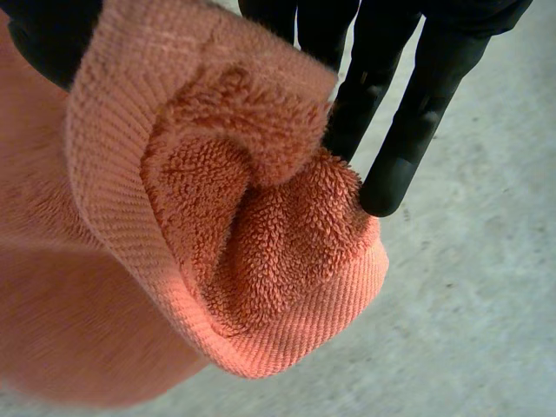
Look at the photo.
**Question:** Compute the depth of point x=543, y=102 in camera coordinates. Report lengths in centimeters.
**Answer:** 85.2 centimeters

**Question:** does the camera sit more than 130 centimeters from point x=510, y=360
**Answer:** no

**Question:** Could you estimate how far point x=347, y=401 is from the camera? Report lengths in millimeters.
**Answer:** 597 millimeters

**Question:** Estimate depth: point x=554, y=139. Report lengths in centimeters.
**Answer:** 85.1 centimeters

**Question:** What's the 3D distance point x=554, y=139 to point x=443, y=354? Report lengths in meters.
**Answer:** 0.616 meters

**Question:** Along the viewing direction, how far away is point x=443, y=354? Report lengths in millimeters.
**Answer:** 671 millimeters

